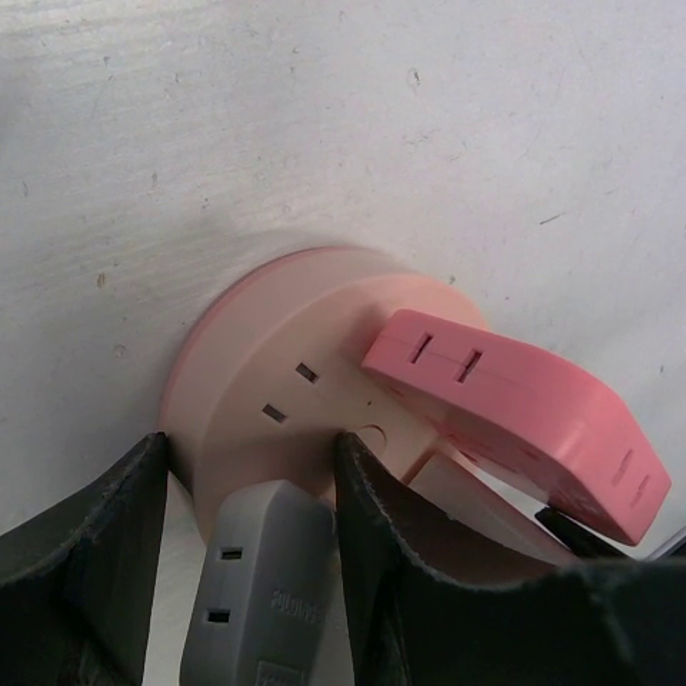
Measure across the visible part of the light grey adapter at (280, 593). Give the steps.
Real span ≈ 2.9 cm
Opposite edges: (202, 576), (328, 605)
Span in pixels = √((328 − 202)² + (605 − 576)²) = 129 px
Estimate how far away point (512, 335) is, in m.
0.211
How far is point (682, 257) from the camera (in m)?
0.247
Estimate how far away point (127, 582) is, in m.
0.099
